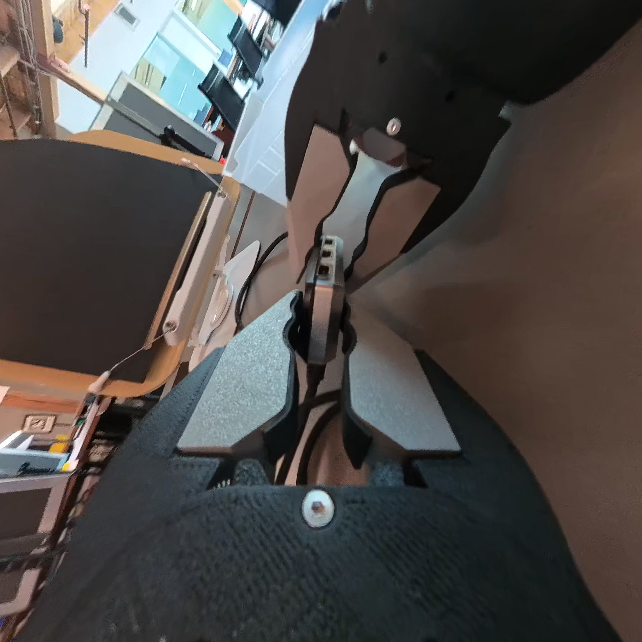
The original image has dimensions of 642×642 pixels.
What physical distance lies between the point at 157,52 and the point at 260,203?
7.081 metres

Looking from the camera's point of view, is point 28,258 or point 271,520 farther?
point 28,258

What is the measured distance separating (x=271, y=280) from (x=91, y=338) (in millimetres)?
204

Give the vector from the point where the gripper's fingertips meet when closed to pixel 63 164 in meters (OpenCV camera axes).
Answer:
(-0.331, -0.186, 0.194)

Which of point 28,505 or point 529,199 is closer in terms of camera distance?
point 529,199

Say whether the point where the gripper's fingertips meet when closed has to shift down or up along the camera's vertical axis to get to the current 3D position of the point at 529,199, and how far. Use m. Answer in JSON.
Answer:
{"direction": "up", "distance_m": 0.051}

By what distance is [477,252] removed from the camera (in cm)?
15.9

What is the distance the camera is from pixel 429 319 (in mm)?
167

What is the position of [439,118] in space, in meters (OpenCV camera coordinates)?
(0.050, -0.085, 0.114)

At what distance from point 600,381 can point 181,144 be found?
1.056 metres

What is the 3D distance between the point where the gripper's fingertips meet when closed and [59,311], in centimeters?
30.0

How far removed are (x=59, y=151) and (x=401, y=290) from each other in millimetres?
476

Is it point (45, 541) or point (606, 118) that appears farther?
point (45, 541)

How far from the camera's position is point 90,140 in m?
0.365

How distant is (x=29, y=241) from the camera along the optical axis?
0.304 meters

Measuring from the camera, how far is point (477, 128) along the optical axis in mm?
114

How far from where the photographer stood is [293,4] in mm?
1493

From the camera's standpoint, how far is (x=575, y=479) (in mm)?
99

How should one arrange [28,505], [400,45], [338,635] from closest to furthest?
[338,635], [400,45], [28,505]

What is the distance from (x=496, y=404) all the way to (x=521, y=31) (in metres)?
0.128

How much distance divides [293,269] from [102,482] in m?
0.154

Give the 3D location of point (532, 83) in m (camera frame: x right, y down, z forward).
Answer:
(0.060, -0.067, 0.076)

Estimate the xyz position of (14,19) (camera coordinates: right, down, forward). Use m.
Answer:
(-4.086, -4.024, 3.592)

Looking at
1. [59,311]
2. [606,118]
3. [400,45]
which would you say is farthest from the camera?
[59,311]

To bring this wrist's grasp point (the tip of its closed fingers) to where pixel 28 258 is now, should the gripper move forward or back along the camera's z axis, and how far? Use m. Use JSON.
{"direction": "forward", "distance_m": 0.145}

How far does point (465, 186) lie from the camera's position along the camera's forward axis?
13.1 centimetres

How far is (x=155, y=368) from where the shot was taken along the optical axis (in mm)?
288
